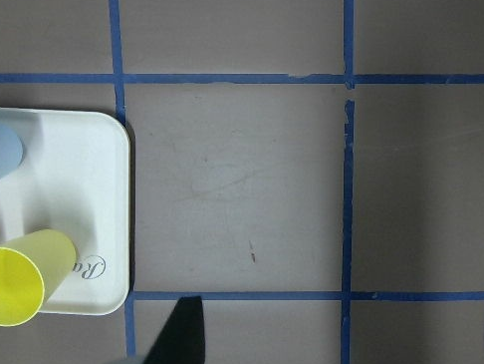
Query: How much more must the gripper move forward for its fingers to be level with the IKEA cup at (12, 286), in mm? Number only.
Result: 295
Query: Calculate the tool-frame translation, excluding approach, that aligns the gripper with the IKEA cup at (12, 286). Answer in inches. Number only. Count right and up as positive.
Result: (-12.3, -4.9)
